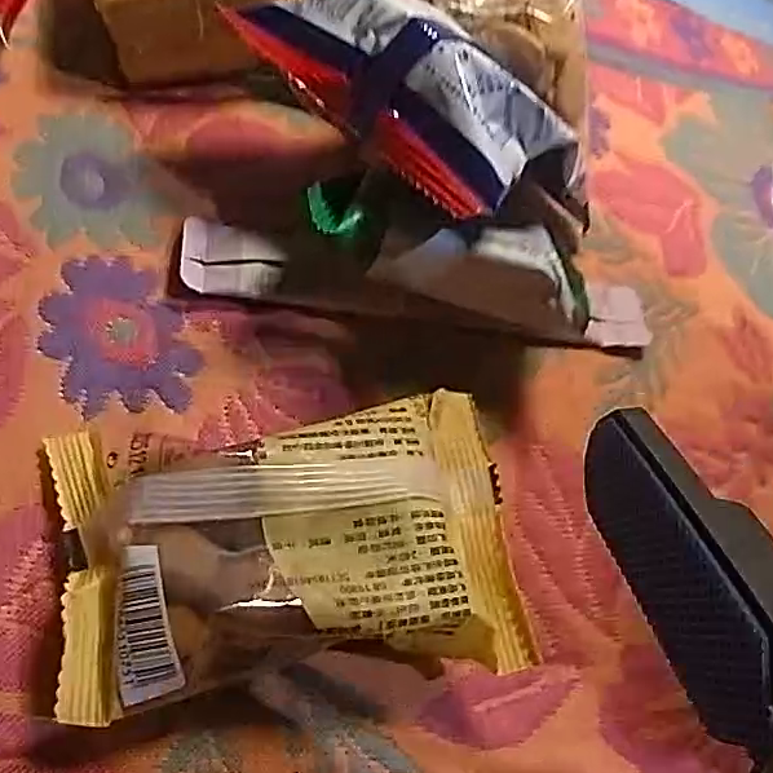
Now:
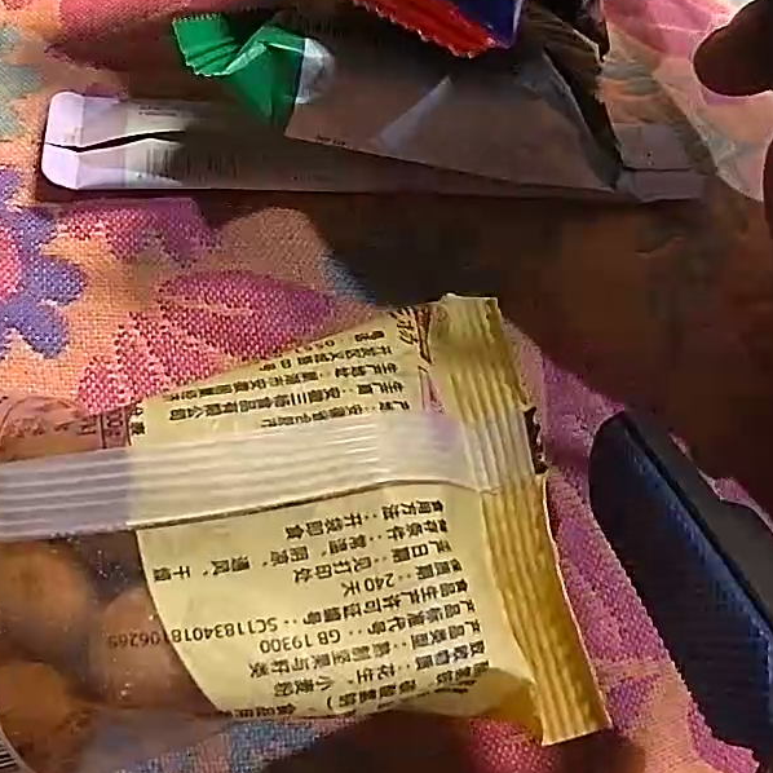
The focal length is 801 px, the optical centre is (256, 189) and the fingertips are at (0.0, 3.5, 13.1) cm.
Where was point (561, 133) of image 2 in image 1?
[546, 287]
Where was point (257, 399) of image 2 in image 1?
[333, 442]
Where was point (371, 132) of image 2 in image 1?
[411, 273]
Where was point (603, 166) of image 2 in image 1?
[575, 314]
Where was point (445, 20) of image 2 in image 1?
[452, 190]
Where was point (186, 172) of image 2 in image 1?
[282, 290]
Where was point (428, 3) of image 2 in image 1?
[443, 177]
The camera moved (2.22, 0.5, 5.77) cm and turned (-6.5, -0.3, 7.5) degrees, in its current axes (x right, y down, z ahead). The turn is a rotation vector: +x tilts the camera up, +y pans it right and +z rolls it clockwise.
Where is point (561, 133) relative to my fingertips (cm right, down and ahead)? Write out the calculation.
Same point in image 1: (546, 287)
Lens distortion: too large to triangulate
Depth ≈ 14.3 cm
Right of the camera ≈ 5.8 cm
Down from the camera ≈ -1.0 cm
From the fingertips = (right, down, depth) − fingertips = (5.8, -1.0, 14.3) − (0.0, 3.5, 13.1) = (5.8, -4.5, 1.2) cm
Between the fingers? no
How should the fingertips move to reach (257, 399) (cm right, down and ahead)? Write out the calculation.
Same point in image 1: (333, 442)
Lens distortion: too large to triangulate
Depth ≈ 9.7 cm
Right of the camera = (x − centre x) × depth ÷ focal length = (257 − 256) × 9.7 ÷ 801 = 0.0 cm
Down from the camera = (y − centre y) × depth ÷ focal length = (399 − 189) × 9.7 ÷ 801 = 2.5 cm
From the fingertips = (right, down, depth) − fingertips = (0.0, 2.5, 9.7) − (0.0, 3.5, 13.1) = (0.0, -1.0, -3.4) cm
Between the fingers? maybe
